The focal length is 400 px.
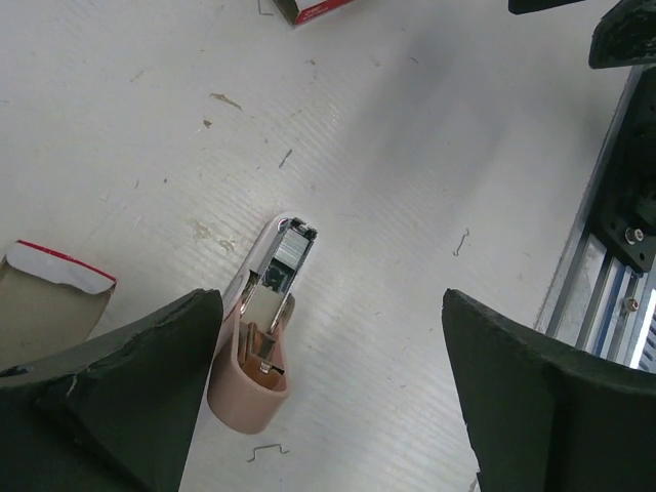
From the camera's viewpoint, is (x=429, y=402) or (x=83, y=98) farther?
(x=429, y=402)

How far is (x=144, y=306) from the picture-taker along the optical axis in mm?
170

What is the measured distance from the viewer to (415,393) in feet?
0.72

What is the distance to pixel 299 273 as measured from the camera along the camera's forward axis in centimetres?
20.1

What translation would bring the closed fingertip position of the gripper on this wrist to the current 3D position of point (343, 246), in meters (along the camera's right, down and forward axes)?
(0.008, -0.020, 0.065)

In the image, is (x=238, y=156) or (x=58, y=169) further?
(x=238, y=156)

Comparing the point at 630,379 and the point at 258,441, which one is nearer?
the point at 630,379

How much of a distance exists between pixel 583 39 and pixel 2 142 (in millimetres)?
412

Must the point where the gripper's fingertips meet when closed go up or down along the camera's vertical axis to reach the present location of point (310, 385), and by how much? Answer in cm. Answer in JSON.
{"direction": "down", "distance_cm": 4.8}

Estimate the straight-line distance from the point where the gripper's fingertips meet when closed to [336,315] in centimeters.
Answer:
5.9

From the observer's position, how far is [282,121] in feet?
0.69

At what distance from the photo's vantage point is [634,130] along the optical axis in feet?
1.09

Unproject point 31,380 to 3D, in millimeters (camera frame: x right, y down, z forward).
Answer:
(-49, 21, 65)

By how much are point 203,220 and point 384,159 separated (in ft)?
0.36

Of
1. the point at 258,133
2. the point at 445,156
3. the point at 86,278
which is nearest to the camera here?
the point at 86,278

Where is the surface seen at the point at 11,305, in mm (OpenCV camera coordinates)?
(-118, 21, 148)

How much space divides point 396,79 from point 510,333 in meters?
0.19

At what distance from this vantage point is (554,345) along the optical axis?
0.302 ft

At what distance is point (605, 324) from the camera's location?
297 millimetres

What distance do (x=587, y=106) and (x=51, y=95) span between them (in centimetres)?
36.8

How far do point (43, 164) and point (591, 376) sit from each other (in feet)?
0.65

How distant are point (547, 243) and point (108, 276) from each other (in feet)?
0.89

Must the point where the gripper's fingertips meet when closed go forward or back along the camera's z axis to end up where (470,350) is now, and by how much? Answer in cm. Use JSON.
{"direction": "back", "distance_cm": 3.0}

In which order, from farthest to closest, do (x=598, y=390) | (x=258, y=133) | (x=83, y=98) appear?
(x=258, y=133) → (x=83, y=98) → (x=598, y=390)

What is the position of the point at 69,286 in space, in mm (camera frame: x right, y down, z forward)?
(-100, 14, 154)

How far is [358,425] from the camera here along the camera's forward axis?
202mm

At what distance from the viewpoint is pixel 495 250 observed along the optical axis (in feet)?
0.85
